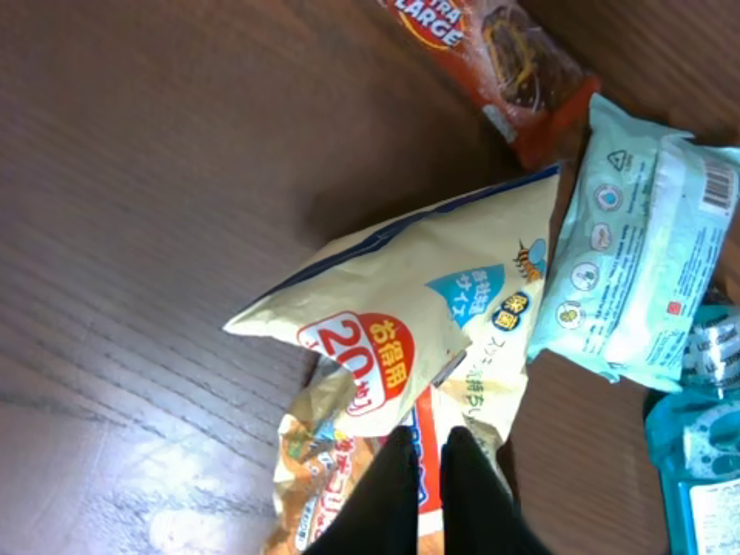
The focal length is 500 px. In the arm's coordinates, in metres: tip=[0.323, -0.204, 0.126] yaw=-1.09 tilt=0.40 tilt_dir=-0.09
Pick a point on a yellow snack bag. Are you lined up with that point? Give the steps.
Yellow snack bag: at (393, 310)
Spot straight below the gripper: (380, 367)
Error right in the picture ≈ 0.005 m
Error up in the picture ≈ 0.016 m
Picture right, in the arm's axes = (cos(yaw), sin(yaw)) = (cos(-1.09), sin(-1.09)) = (0.462, -0.887)
Picture up, in the arm's axes = (-sin(yaw), cos(yaw)) = (0.887, 0.462)
Move = error right × picture right + error up × picture up = 0.005 × (0.462, -0.887) + 0.016 × (0.887, 0.462) = (0.017, 0.003) m
New position = tip + move = (0.323, -0.204) + (0.017, 0.003) = (0.340, -0.201) m
Distance to move = √(0.017² + 0.003²) = 0.017 m
Lined up (within 0.02 m)? 0.017 < 0.02, so yes
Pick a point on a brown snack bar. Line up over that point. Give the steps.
Brown snack bar: at (492, 48)
Spot straight below the gripper: (380, 367)
Error right in the picture ≈ 0.052 m
Error up in the picture ≈ 0.114 m
Picture right, in the arm's axes = (cos(yaw), sin(yaw)) = (cos(-1.09), sin(-1.09)) = (0.462, -0.887)
Picture up, in the arm's axes = (-sin(yaw), cos(yaw)) = (0.887, 0.462)
Move = error right × picture right + error up × picture up = 0.052 × (0.462, -0.887) + 0.114 × (0.887, 0.462) = (0.125, 0.007) m
New position = tip + move = (0.323, -0.204) + (0.125, 0.007) = (0.448, -0.197) m
Distance to move = √(0.125² + 0.007²) = 0.125 m
Lined up already (within 0.02 m)? 0.125 ≥ 0.02, so no
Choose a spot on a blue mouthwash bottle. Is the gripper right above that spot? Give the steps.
Blue mouthwash bottle: at (723, 464)
Spot straight below the gripper: (380, 367)
Error right in the picture ≈ 0.168 m
Error up in the picture ≈ -0.069 m
Picture right, in the arm's axes = (cos(yaw), sin(yaw)) = (cos(-1.09), sin(-1.09)) = (0.462, -0.887)
Picture up, in the arm's axes = (-sin(yaw), cos(yaw)) = (0.887, 0.462)
Move = error right × picture right + error up × picture up = 0.168 × (0.462, -0.887) + (-0.069) × (0.887, 0.462) = (0.016, -0.181) m
New position = tip + move = (0.323, -0.204) + (0.016, -0.181) = (0.339, -0.385) m
Distance to move = √(0.016² + (-0.181)²) = 0.182 m
Lined up (within 0.02 m)? 0.182 ≥ 0.02, so no
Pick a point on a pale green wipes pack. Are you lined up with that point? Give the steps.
Pale green wipes pack: at (639, 255)
Spot straight below the gripper: (380, 367)
Error right in the picture ≈ 0.117 m
Error up in the picture ≈ 0.030 m
Picture right, in the arm's axes = (cos(yaw), sin(yaw)) = (cos(-1.09), sin(-1.09)) = (0.462, -0.887)
Picture up, in the arm's axes = (-sin(yaw), cos(yaw)) = (0.887, 0.462)
Move = error right × picture right + error up × picture up = 0.117 × (0.462, -0.887) + 0.030 × (0.887, 0.462) = (0.081, -0.090) m
New position = tip + move = (0.323, -0.204) + (0.081, -0.090) = (0.404, -0.294) m
Distance to move = √(0.081² + (-0.090)²) = 0.121 m
Lined up (within 0.02 m)? 0.121 ≥ 0.02, so no
